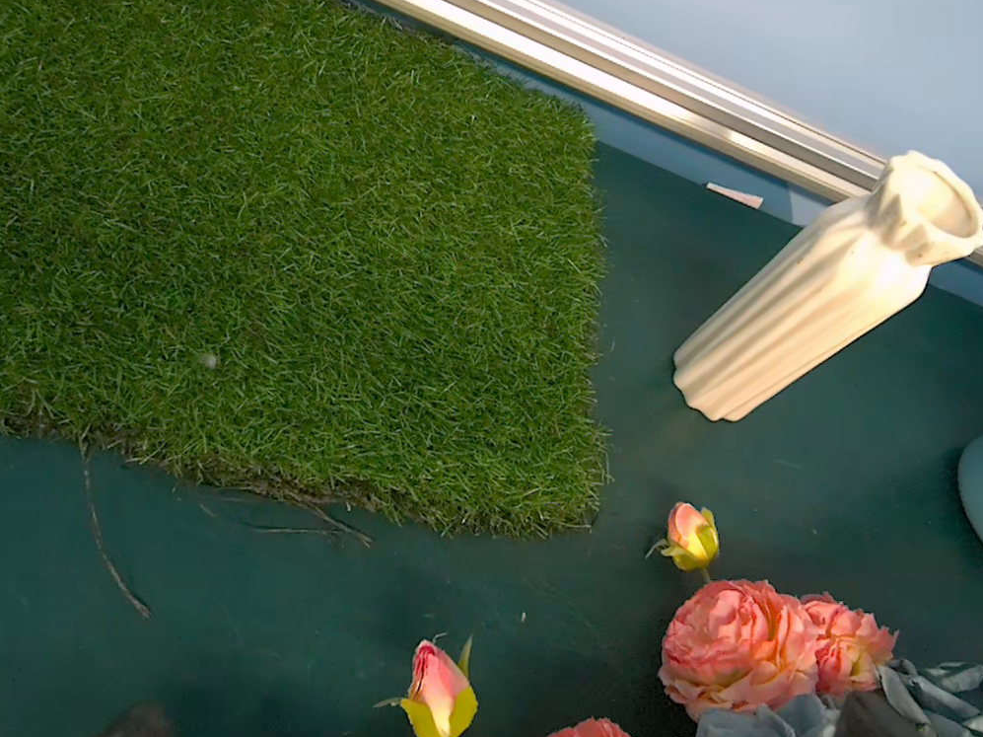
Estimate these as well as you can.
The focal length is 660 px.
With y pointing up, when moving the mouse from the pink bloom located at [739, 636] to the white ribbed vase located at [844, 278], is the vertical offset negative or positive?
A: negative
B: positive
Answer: B: positive
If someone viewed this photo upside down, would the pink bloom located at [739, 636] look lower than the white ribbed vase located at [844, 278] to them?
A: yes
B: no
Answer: B: no
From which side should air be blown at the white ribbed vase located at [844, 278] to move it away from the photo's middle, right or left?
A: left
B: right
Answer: A: left
